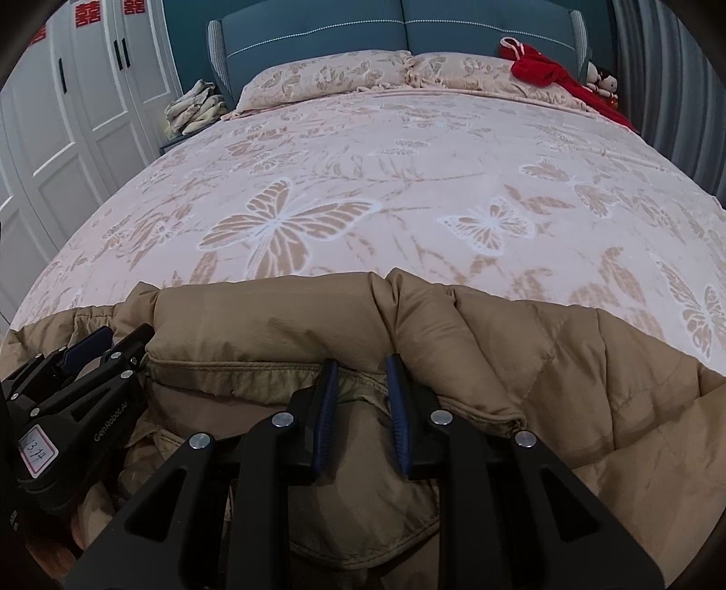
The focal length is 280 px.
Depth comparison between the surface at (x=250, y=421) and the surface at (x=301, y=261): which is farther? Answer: I'd go with the surface at (x=301, y=261).
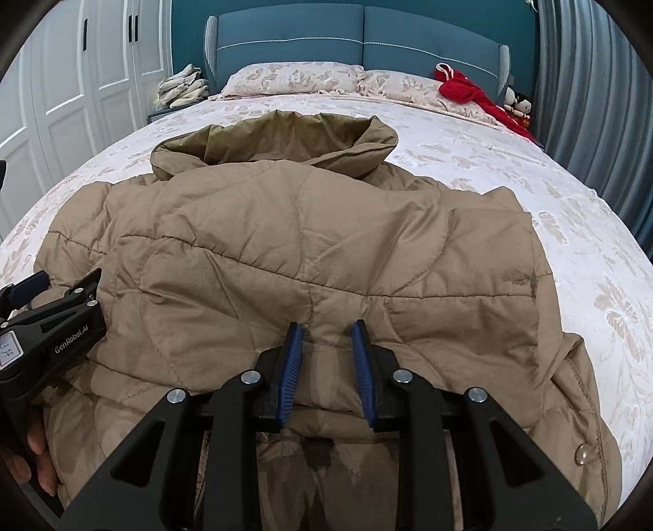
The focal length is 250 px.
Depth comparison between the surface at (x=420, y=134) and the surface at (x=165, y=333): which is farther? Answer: I'd go with the surface at (x=420, y=134).
